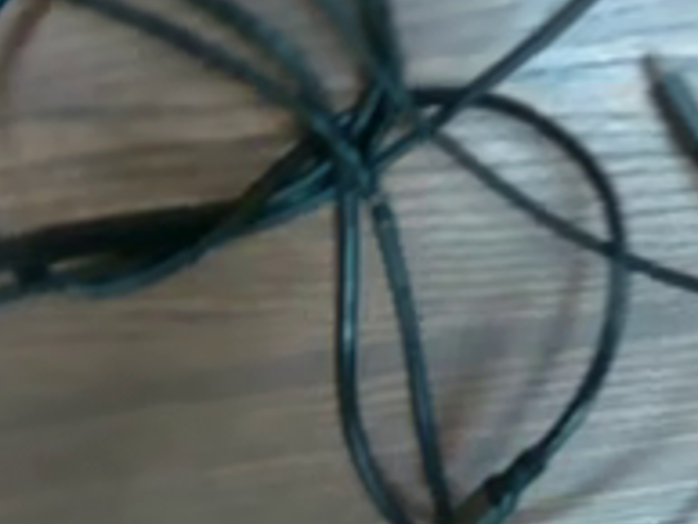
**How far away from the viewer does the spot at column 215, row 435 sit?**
I'd say 13.1 inches.

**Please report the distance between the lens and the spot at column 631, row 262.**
About 12.5 inches from the camera.

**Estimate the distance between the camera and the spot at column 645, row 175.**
Somewhere near 12.3 inches.

